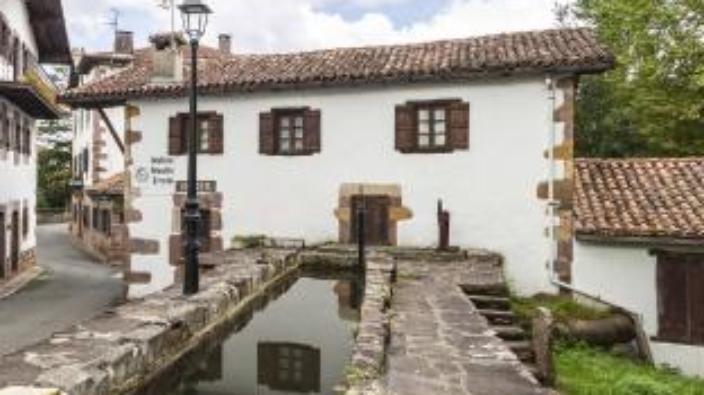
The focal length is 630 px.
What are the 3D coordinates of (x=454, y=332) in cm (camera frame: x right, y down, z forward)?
(117, 160, 763)

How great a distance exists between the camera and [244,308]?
9.43 metres

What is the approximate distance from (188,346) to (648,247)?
9896mm

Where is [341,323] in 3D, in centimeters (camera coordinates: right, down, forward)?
(-17, 172, 860)

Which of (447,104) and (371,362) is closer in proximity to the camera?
(371,362)

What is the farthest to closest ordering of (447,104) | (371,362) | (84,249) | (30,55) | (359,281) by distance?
1. (84,249)
2. (30,55)
3. (447,104)
4. (359,281)
5. (371,362)

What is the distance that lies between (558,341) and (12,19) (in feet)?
62.4

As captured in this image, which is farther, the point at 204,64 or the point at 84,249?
the point at 84,249

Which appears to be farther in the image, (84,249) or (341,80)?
(84,249)

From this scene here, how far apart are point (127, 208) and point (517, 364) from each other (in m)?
12.8

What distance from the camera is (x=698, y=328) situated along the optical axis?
13094 mm

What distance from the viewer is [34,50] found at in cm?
2413

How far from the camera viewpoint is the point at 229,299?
877 centimetres

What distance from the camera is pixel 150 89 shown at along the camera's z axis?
15859 mm

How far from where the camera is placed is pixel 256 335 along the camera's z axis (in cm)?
790

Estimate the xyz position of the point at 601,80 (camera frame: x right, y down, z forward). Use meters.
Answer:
(11.33, -5.44, 30.59)

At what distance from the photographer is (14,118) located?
798 inches

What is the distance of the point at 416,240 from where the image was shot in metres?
15.0

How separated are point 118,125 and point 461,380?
98.4ft

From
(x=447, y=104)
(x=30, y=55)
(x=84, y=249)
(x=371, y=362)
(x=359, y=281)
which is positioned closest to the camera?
(x=371, y=362)

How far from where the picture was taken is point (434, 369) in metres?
6.11

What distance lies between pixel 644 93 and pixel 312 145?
1883 cm

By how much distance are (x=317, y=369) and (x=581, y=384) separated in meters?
4.11
